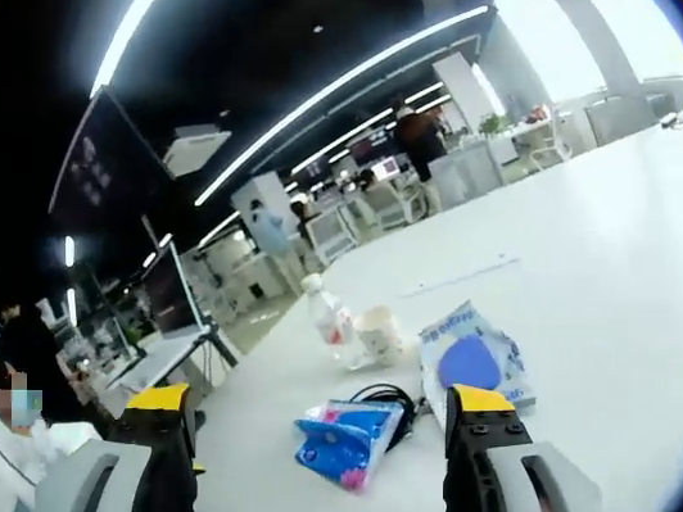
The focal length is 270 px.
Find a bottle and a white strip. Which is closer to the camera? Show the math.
Bottle: at (331, 317), depth ≈ 41.9 cm
White strip: at (203, 198), depth ≈ 515.7 cm
Comparison: 41.9 < 515.7
Closer: bottle
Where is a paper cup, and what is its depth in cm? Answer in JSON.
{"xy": [378, 330], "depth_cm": 37.7}
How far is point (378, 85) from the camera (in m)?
4.701
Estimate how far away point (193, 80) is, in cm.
214.0
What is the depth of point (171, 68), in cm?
177.7
